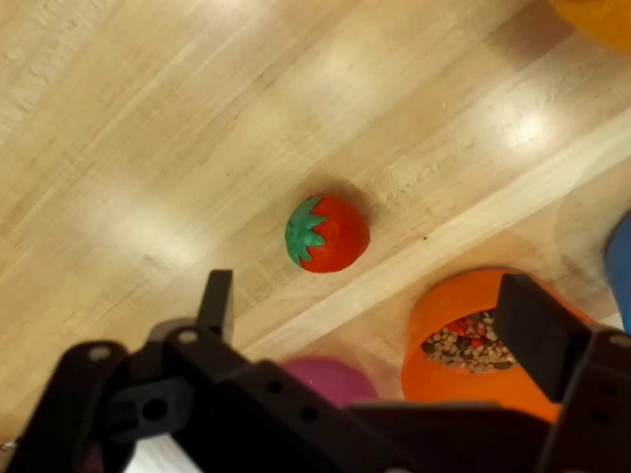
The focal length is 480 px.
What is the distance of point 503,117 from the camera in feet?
0.86

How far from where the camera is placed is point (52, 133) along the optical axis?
0.877ft

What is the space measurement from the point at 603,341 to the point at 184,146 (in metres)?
0.22

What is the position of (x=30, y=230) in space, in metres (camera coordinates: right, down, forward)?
(-0.187, -0.004, 0.304)

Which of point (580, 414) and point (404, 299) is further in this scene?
point (404, 299)

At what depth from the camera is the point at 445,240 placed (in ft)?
1.00

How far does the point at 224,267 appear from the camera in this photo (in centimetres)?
31.7

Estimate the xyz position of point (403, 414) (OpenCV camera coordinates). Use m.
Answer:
(0.017, 0.034, 0.093)

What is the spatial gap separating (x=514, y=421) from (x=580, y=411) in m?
0.01

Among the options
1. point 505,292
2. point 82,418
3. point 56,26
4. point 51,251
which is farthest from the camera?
point 51,251

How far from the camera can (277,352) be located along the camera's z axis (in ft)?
1.18

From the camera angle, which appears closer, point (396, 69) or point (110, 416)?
point (110, 416)

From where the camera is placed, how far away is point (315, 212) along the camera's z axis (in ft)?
0.84

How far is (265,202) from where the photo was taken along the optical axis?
11.41 inches

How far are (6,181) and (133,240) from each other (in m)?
0.08

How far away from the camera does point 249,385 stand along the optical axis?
88 mm

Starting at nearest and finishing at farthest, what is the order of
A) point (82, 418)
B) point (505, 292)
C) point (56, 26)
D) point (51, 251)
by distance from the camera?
point (82, 418), point (505, 292), point (56, 26), point (51, 251)

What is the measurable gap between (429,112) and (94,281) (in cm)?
24.4

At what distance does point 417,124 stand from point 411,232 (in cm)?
6.9

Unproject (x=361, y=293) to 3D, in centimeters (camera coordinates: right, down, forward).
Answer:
(3.0, 3.8, 32.8)

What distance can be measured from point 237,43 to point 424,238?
0.16 metres

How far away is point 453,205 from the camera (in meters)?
0.29
